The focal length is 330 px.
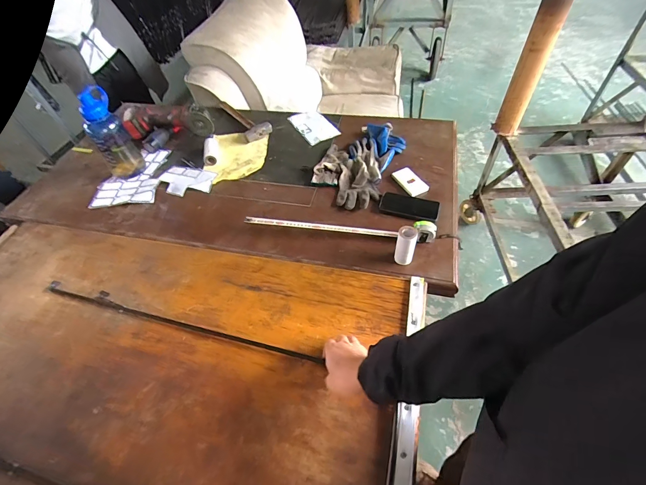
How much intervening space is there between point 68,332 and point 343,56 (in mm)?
2101

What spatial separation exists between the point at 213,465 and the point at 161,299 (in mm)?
390

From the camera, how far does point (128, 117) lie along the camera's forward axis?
1206 mm

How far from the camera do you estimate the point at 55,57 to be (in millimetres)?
1504

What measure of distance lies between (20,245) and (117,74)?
1.112 m

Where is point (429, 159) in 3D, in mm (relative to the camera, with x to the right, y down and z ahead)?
(331, -256, 1020)

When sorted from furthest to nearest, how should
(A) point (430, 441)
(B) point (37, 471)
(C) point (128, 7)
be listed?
1. (C) point (128, 7)
2. (A) point (430, 441)
3. (B) point (37, 471)

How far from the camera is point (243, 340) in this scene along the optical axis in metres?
0.708

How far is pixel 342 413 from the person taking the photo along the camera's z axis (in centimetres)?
62.0

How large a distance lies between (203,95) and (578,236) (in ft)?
6.358

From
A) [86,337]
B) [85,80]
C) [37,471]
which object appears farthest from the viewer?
[85,80]

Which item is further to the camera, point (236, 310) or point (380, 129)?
point (380, 129)

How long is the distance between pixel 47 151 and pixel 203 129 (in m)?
1.758

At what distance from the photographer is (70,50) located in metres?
1.506

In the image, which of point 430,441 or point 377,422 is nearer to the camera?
point 377,422

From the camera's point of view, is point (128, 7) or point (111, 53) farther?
point (128, 7)

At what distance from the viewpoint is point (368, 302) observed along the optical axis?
0.750 meters

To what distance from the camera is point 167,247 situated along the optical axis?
0.902 metres

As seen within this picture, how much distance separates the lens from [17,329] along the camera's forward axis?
78.2 cm

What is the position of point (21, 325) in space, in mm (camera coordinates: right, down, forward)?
(-722, 198, 787)

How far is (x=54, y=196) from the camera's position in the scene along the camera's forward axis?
3.494 feet

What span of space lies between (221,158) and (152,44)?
172.8 centimetres

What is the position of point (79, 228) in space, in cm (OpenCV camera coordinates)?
(-72.4, -4.1, 97.7)
